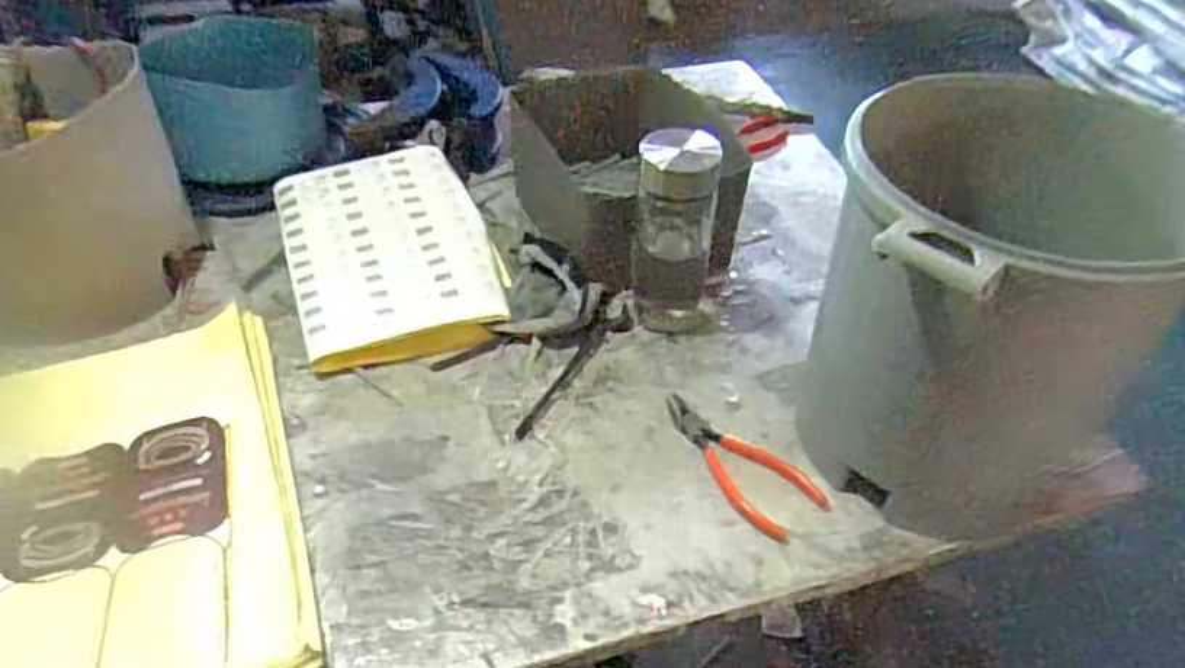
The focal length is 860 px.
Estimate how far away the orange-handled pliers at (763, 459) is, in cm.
69.2
